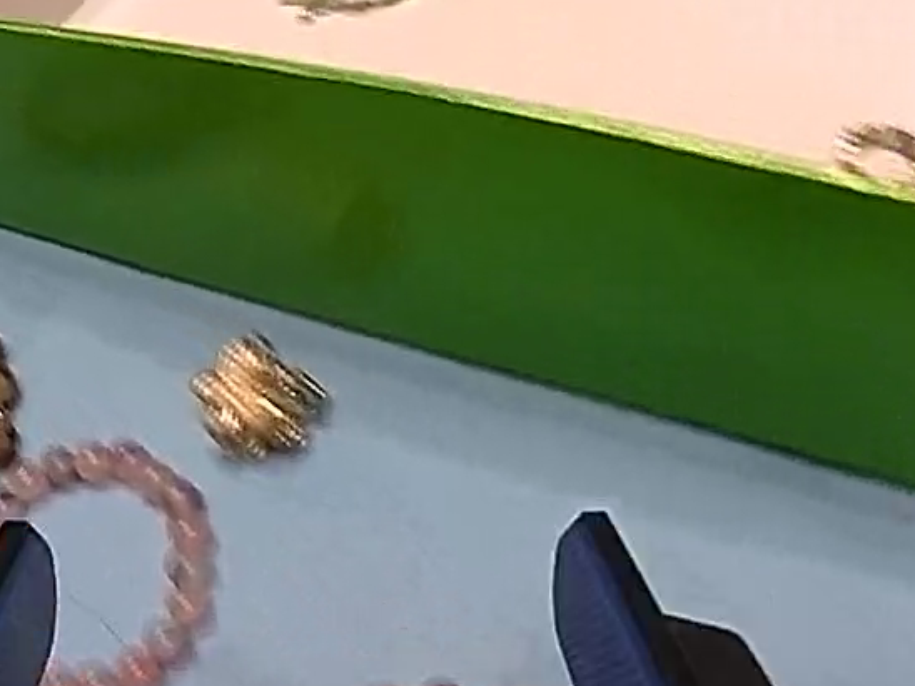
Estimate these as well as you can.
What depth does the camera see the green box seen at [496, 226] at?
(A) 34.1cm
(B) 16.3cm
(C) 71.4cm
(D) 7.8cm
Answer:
(B)
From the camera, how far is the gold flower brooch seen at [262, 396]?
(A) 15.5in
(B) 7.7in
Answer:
(B)
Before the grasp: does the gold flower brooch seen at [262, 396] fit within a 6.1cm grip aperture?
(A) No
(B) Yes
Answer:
(B)
